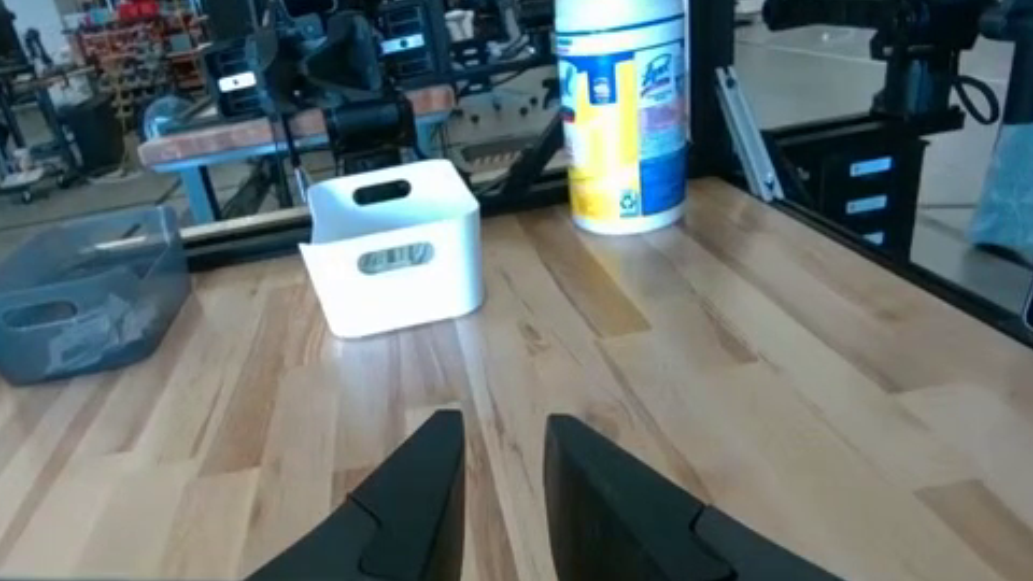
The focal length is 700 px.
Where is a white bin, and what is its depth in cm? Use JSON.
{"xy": [392, 254], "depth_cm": 51.5}
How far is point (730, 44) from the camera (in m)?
0.712
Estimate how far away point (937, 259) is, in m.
2.378
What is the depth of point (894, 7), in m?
0.709
